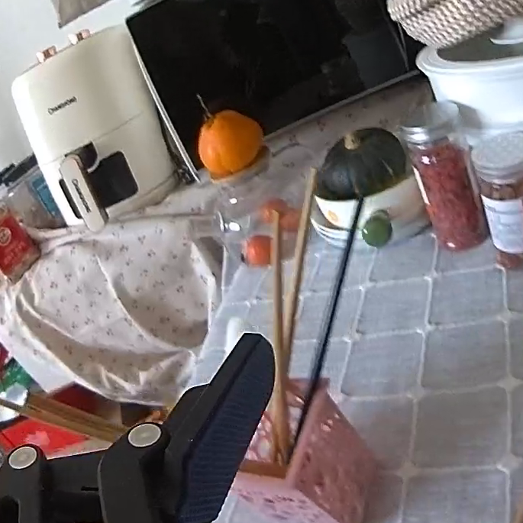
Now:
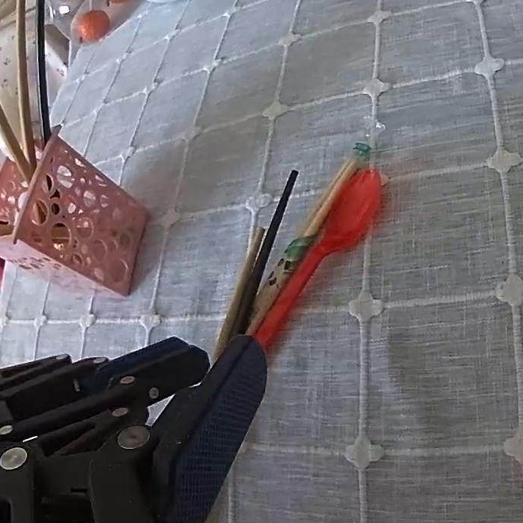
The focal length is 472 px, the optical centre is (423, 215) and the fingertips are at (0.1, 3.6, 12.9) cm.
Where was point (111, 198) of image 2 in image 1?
[356, 450]
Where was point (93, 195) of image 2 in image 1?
[344, 446]
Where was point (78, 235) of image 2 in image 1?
[331, 482]
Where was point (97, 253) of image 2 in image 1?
[343, 498]
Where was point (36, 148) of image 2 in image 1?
[297, 396]
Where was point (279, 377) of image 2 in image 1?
out of view
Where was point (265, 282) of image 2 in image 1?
out of view
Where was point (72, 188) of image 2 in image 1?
[330, 440]
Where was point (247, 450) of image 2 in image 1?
out of view
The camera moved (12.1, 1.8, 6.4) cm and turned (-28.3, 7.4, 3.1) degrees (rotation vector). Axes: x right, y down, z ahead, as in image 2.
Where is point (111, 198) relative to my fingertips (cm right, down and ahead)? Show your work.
Same point in image 1: (356, 450)
Lens distortion: too large to triangulate
Estimated depth: about 25.7 cm
Right of the camera: about -20.2 cm
Down from the camera: about -1.1 cm
Offset = (right, down, depth) - fingertips = (-20.2, -1.1, 25.7) - (0.1, 3.6, 12.9) = (-20.3, -4.7, 12.8) cm
Would the fingertips close on that exact spot? no
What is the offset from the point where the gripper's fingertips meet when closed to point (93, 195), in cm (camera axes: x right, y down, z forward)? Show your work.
Same point in image 1: (344, 446)
Lens distortion: too large to triangulate
Estimated depth: about 24.2 cm
Right of the camera: about -20.6 cm
Down from the camera: about -1.3 cm
Offset = (right, down, depth) - fingertips = (-20.6, -1.3, 24.2) - (0.1, 3.6, 12.9) = (-20.7, -4.9, 11.3) cm
Would the fingertips close on that exact spot? no
